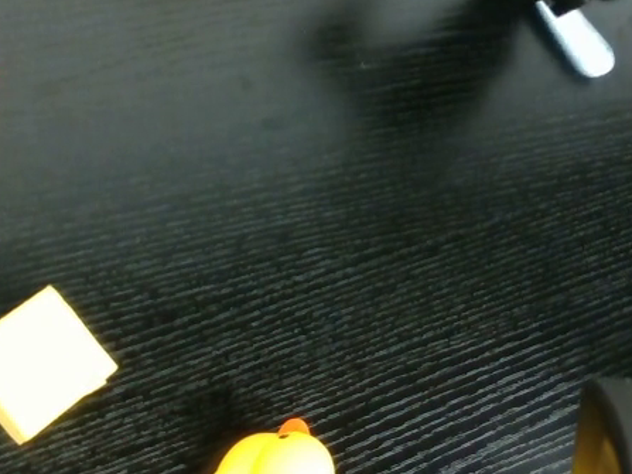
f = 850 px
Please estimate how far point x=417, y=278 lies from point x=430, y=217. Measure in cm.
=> 3.2 cm
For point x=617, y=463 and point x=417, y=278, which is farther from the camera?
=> Point x=417, y=278
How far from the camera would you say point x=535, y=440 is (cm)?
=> 37.9 cm
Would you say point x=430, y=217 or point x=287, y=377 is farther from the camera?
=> Point x=430, y=217
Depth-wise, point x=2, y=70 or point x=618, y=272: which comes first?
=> Point x=2, y=70
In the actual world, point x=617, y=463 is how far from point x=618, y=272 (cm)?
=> 36.0 cm
